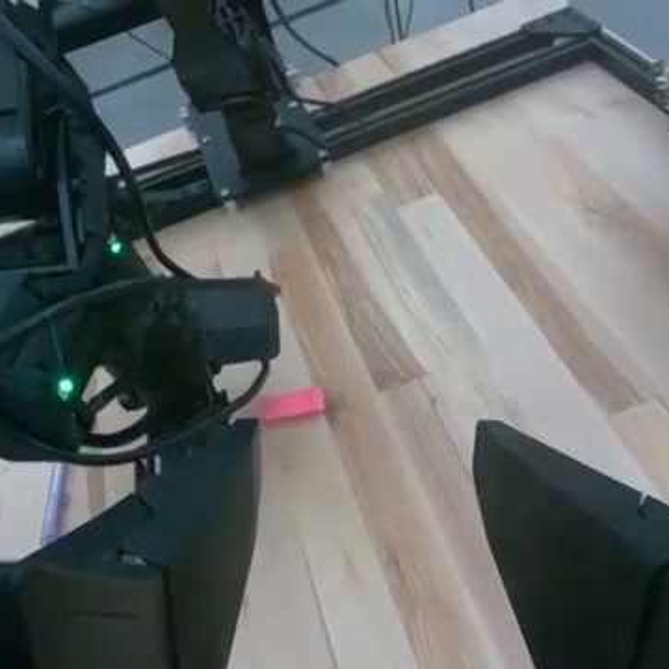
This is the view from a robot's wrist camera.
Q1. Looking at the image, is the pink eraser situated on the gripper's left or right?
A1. Left.

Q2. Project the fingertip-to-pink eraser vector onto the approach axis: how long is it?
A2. Around 32.1 centimeters.

